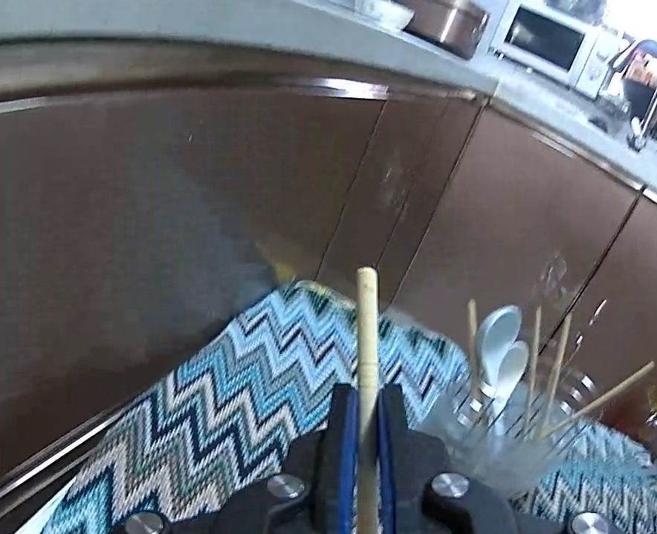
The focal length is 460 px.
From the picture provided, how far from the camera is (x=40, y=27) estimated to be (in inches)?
6.48

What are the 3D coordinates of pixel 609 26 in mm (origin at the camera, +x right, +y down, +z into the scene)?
(975, -872, 1235)

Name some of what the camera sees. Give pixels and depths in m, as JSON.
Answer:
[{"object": "zigzag cloth", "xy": [227, 430], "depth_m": 0.383}, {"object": "wooden chopstick", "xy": [368, 341], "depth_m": 0.127}]

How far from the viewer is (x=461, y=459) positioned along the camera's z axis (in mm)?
371

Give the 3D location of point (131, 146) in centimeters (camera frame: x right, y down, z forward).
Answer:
(-12.9, -7.8, 27.0)

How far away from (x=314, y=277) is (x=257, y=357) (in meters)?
0.247

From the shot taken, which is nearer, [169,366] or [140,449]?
[140,449]

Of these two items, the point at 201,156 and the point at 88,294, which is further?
the point at 201,156

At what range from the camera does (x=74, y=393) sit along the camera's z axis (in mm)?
339

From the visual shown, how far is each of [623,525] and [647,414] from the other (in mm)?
743

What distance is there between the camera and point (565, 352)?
1120 millimetres

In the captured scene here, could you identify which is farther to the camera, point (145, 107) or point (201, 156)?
point (201, 156)

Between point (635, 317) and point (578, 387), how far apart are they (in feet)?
2.706

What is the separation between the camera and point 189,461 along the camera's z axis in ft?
1.126

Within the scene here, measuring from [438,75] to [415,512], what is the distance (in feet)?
2.237

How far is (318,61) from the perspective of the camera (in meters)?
0.390

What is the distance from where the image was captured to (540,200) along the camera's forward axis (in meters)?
1.050

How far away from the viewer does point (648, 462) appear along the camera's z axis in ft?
1.637
